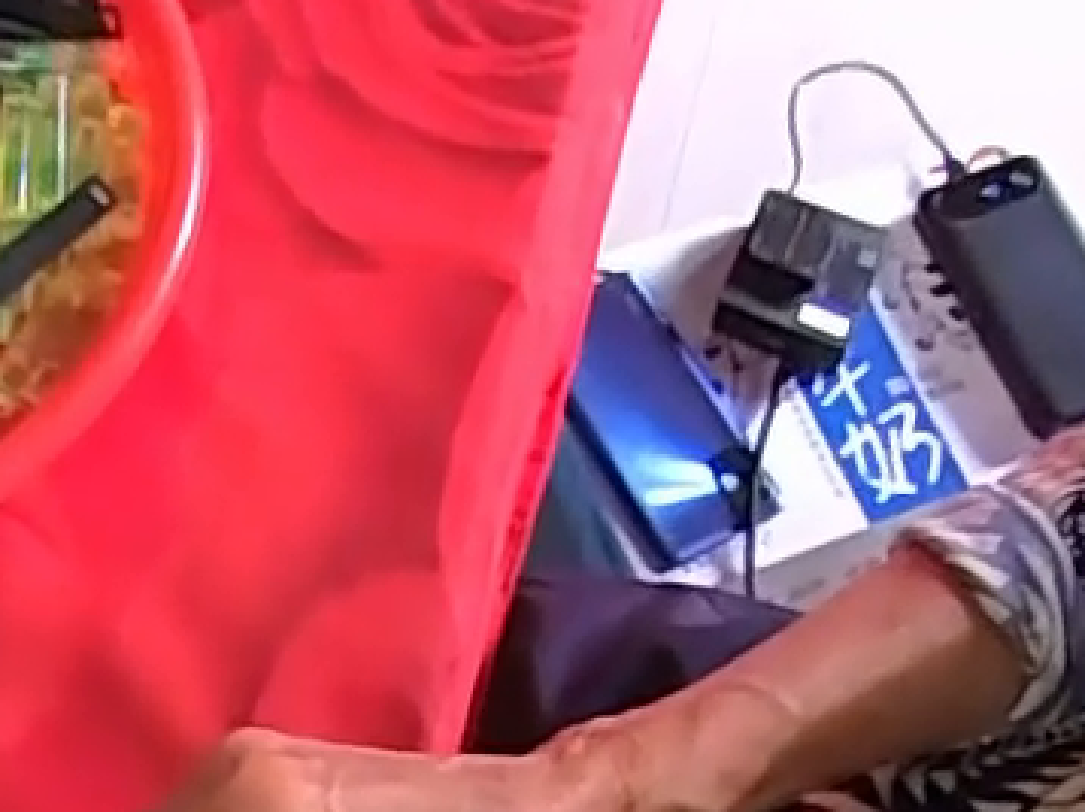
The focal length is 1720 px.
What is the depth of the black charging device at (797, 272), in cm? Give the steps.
Edges: (827, 207), (767, 357)
Real span ≈ 8.5 cm
Apparent span = sqrt((827 - 767)^2 + (357 - 207)^2) = 162 px
Distance = focal length * real span / apparent span = 1720 * 8.5 / 162 = 90.2 cm
